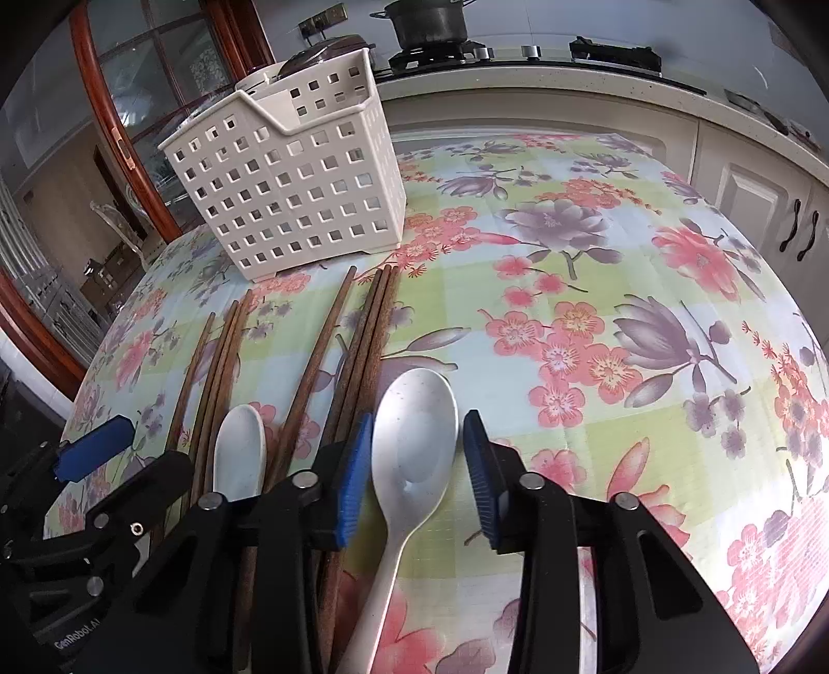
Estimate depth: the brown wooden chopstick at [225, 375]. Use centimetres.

18.1 centimeters

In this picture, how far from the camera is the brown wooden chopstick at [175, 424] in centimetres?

16.5 centimeters

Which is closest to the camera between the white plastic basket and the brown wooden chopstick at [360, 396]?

The brown wooden chopstick

